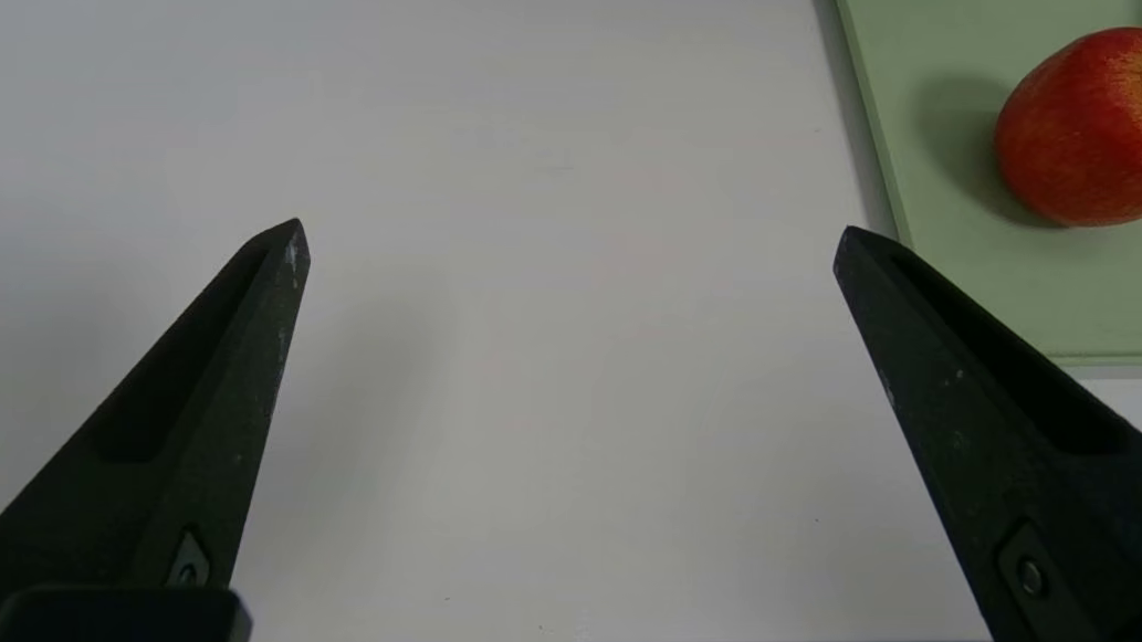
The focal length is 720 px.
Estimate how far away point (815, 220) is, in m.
0.310
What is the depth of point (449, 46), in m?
0.328
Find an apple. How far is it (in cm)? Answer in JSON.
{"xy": [1111, 126], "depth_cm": 26.7}
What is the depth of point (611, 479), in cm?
26.0
